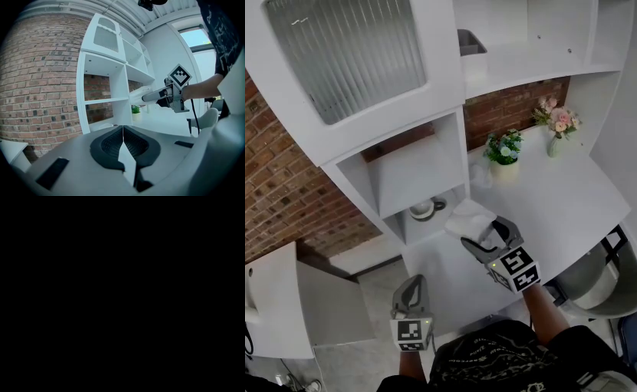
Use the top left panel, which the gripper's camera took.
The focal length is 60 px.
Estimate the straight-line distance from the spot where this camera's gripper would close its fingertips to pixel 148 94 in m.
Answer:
0.137

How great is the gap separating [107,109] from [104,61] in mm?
456

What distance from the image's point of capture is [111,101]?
28.9 cm

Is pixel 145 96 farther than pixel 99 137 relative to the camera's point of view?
Yes

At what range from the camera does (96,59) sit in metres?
0.272

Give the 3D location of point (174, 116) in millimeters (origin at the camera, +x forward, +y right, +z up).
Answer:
(484, 555, -198)

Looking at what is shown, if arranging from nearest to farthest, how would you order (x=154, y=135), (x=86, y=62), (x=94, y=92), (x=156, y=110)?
1. (x=154, y=135)
2. (x=86, y=62)
3. (x=94, y=92)
4. (x=156, y=110)

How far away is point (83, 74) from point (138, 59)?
766 millimetres

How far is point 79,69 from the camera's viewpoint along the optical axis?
0.198m

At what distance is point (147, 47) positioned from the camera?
2.835 ft

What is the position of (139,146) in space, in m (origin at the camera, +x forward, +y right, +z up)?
(0.064, 0.023, -0.067)

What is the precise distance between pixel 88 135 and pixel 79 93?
0.190m

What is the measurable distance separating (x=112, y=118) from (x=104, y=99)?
1.085ft

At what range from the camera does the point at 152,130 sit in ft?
1.166

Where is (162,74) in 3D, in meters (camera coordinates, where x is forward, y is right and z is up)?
(0.766, 0.631, 0.366)

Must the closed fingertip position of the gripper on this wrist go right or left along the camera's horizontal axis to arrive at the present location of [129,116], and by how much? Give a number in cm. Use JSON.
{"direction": "right", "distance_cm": 3.7}

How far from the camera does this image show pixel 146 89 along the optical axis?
21.0 cm

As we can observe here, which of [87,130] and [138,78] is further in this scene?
[138,78]

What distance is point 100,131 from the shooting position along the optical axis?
0.080 meters

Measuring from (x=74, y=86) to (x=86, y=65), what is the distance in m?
0.233

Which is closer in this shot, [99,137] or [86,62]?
[99,137]

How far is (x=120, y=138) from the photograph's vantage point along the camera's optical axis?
9.4 cm

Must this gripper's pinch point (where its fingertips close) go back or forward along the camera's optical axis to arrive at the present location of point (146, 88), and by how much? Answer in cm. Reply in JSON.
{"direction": "forward", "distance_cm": 10.2}

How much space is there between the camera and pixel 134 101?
22.8cm

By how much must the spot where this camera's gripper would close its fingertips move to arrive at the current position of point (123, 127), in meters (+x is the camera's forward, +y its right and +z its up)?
(-0.012, -0.006, -0.001)

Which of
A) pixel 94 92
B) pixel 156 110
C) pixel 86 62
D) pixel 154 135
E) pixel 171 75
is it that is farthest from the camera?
pixel 156 110

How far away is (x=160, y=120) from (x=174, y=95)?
1.434 ft
